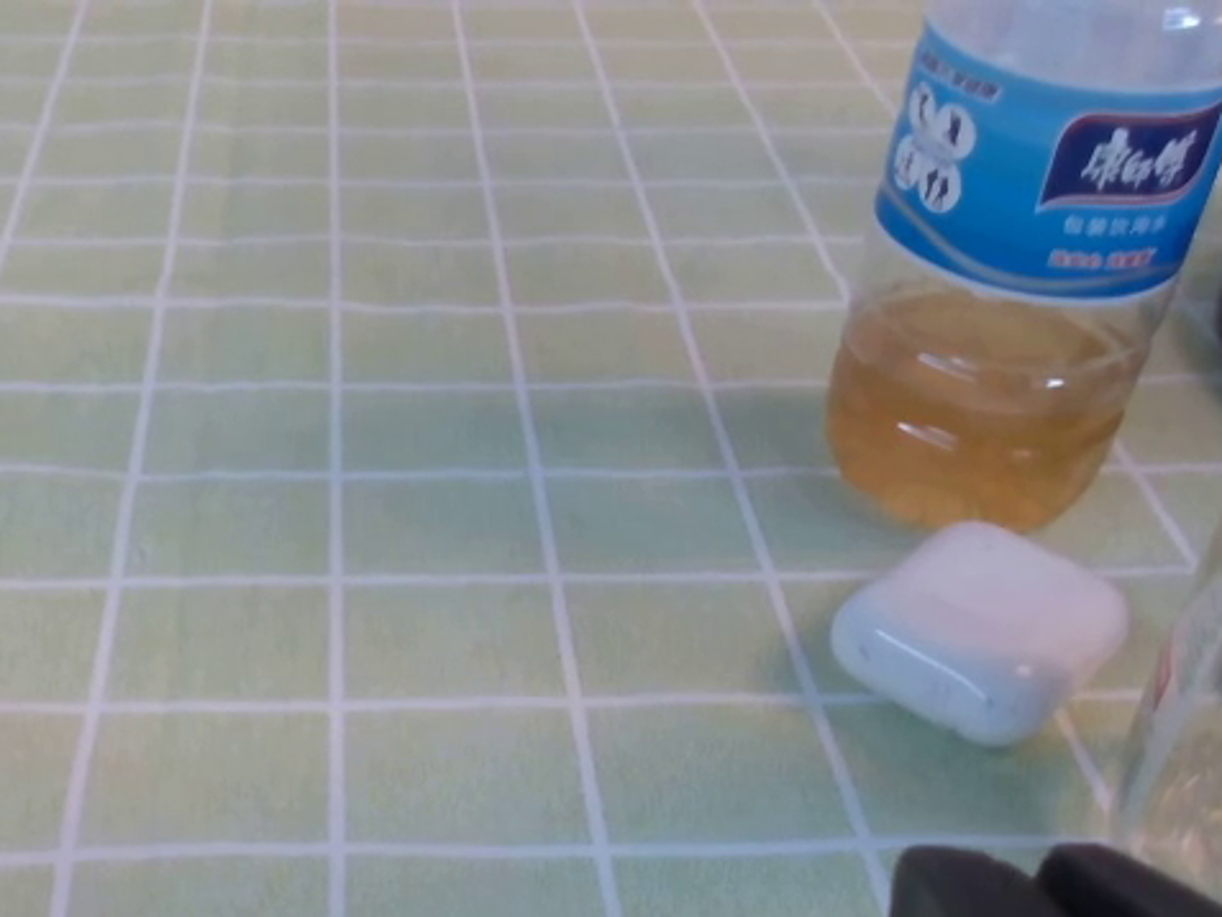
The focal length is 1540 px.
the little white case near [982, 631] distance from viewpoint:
30 cm
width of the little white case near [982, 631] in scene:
4 cm
